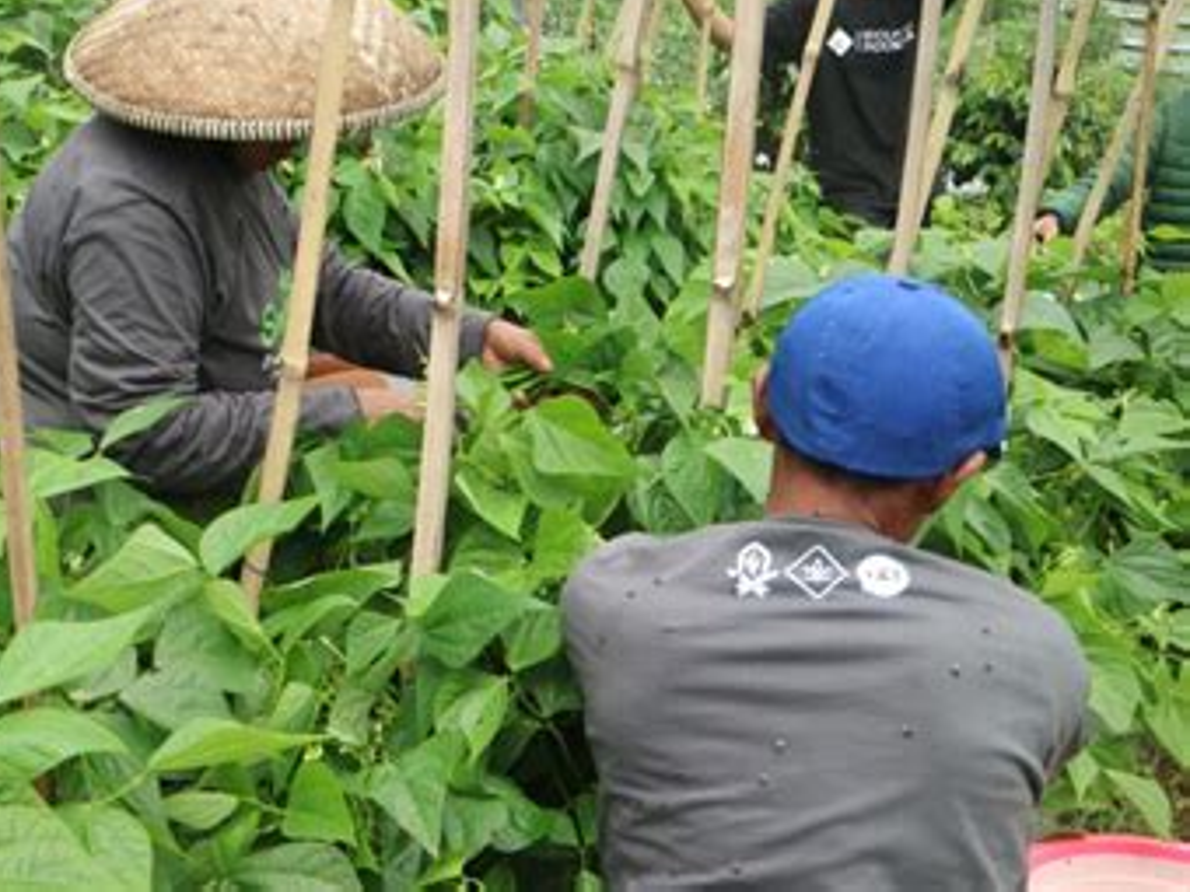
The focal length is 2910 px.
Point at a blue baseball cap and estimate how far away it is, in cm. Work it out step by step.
Pixel: (887, 379)
Edges: (771, 362), (1002, 400)
Apparent size = sqrt((1002 - 771)^2 + (400 - 362)^2) = 234 px
Physical size ≈ 17.8 cm
Depth = focal length * physical size / apparent size = 2910 * 17.8 / 234 = 221.4 cm
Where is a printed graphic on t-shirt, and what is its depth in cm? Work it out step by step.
Pixel: (817, 571)
Edges: (726, 571), (911, 578)
Apparent size = sqrt((911 - 726)^2 + (578 - 571)^2) = 185 px
Physical size ≈ 14.1 cm
Depth = focal length * physical size / apparent size = 2910 * 14.1 / 185 = 221.8 cm
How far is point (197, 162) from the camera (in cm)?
283.8
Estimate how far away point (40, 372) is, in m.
2.921
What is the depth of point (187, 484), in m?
2.845
